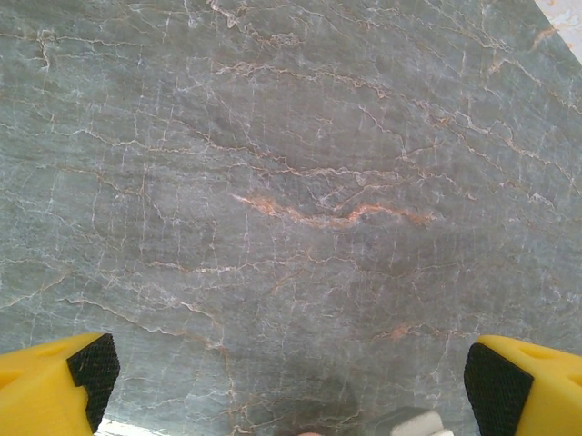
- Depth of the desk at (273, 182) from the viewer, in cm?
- ~25.3 centimetres.
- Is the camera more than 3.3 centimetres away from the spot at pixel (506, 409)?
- Yes.
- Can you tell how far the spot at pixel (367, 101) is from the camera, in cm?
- ~27.9 centimetres.
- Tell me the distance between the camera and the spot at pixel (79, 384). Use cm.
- ~7.9 centimetres.
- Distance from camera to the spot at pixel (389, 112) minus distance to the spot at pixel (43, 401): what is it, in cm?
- ~21.9 centimetres.
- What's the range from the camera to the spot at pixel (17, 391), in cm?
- ~6.3 centimetres.
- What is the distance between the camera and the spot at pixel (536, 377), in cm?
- ~6.7 centimetres.
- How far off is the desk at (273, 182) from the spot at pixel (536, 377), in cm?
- ~20.2 centimetres.
